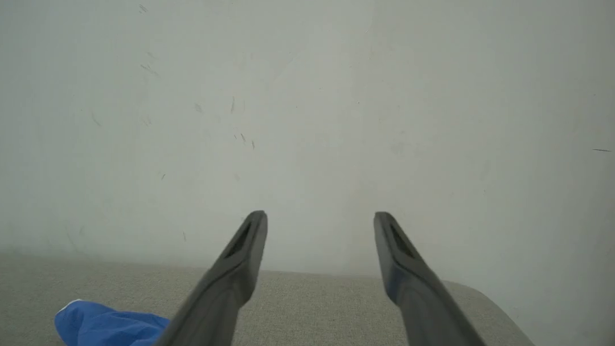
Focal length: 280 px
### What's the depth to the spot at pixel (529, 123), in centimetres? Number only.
45.7

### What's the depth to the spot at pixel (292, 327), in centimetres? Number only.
34.3

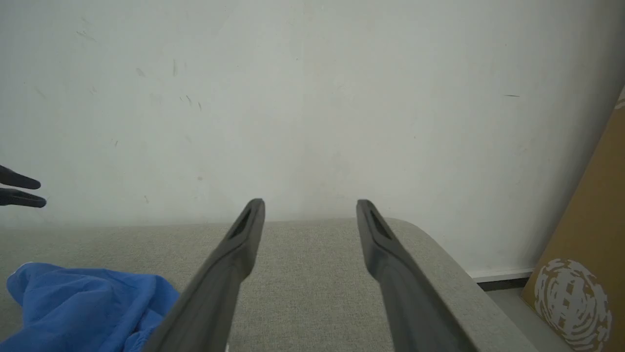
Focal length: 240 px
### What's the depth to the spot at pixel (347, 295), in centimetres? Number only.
29.0

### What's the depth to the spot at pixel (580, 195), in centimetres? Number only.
50.2

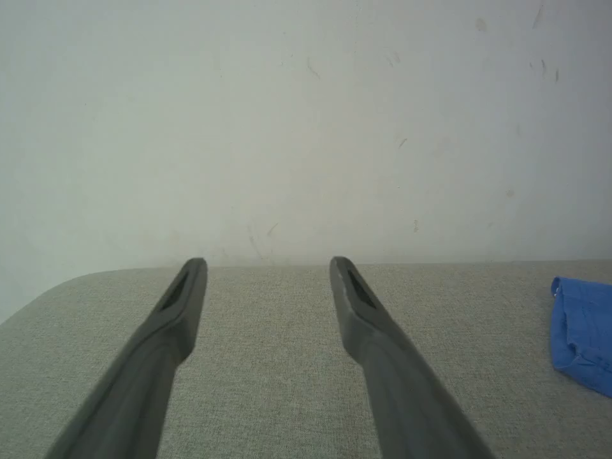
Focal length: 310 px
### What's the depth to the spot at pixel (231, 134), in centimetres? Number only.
41.2

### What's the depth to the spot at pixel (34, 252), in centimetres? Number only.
53.0

